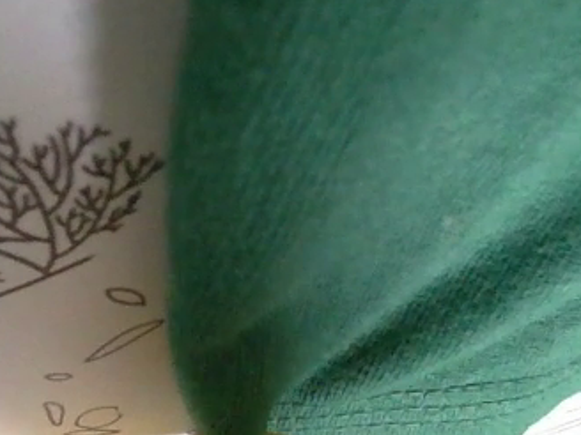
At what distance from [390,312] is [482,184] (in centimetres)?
2.1

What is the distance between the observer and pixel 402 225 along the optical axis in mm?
67

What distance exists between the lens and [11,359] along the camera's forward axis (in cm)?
6.5

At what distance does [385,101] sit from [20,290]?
0.112 ft

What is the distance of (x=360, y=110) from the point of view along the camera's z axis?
0.053 meters

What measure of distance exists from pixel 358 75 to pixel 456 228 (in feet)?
0.087

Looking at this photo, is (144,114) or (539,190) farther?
(539,190)

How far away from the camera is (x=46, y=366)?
0.069m

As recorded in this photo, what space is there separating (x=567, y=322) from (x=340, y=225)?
5.2 cm

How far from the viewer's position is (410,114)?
55 millimetres

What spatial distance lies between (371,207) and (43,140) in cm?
3.0

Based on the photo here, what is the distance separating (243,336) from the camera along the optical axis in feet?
0.233

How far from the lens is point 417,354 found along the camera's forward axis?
0.286 ft

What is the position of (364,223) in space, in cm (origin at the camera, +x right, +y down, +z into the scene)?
(0.7, 0.1, 6.5)

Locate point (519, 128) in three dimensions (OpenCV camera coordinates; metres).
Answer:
(0.020, -0.008, 0.062)

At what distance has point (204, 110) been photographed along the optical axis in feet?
0.157

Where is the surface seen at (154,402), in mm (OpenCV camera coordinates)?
(-17, 23, 85)

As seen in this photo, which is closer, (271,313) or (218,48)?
(218,48)

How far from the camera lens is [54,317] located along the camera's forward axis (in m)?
0.062

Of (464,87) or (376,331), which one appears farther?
(376,331)
